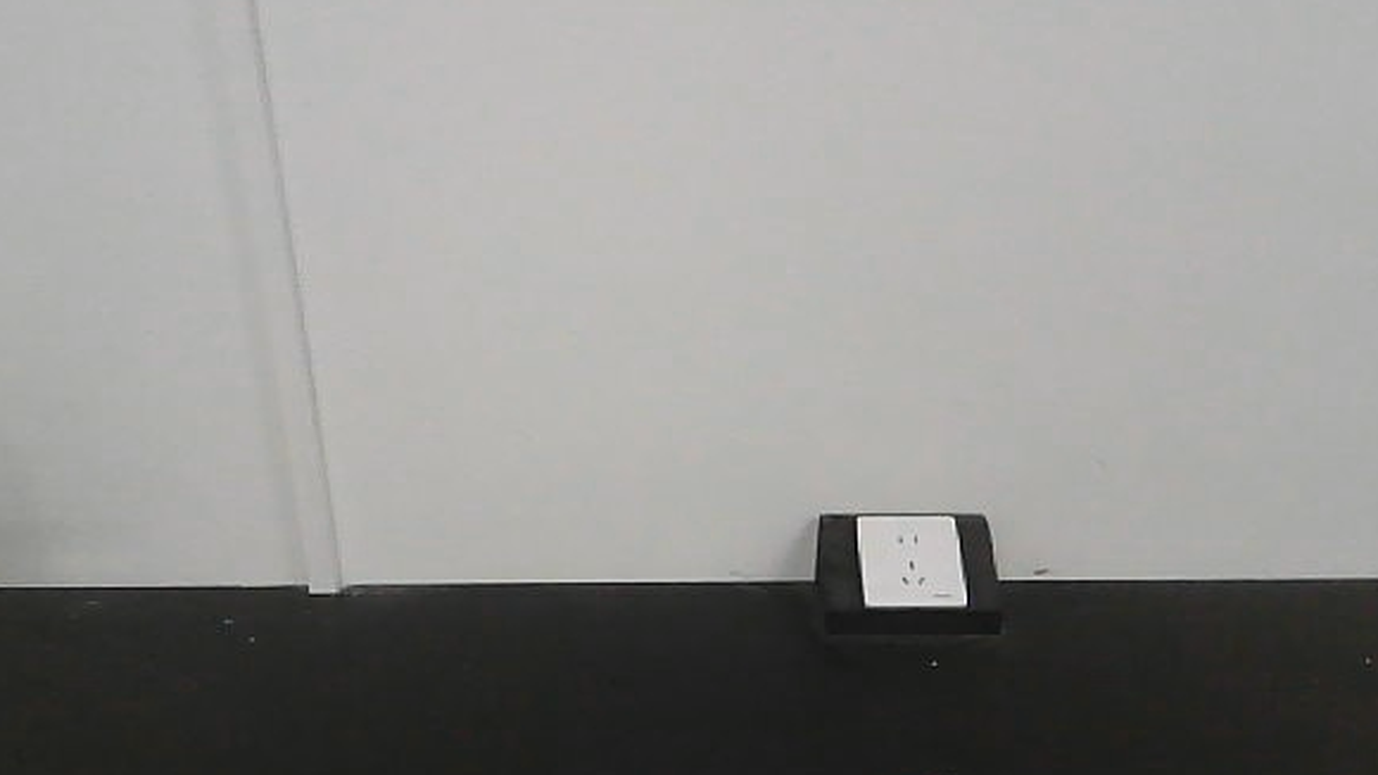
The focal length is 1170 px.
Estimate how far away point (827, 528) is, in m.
1.019
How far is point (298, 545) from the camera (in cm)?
103.4
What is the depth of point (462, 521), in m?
1.021
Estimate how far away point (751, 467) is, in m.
1.009
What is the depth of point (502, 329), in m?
0.948
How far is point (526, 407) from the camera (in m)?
0.982
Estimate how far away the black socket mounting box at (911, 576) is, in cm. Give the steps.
Opposite edges: (911, 514), (911, 638)
Physical size ≈ 11.0 cm
Size in the image = 638 − 514 = 124 px
Distance from the camera = focal length × physical size ÷ size in the image = 1170 × 11.0 ÷ 124 = 103.8 cm
